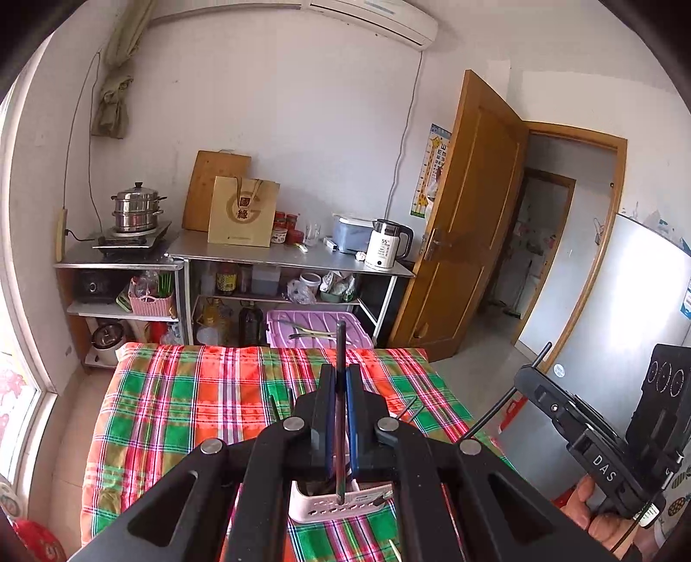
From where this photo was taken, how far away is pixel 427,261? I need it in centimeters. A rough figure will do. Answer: about 139 centimeters
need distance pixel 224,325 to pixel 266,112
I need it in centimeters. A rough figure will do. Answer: about 124 centimeters
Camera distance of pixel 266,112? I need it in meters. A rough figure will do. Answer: about 1.13 meters
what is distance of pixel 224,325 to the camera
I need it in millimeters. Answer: about 1445 millimeters
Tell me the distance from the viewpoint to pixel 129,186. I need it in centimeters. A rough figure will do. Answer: about 101 centimeters
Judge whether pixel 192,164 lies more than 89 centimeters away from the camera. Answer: yes
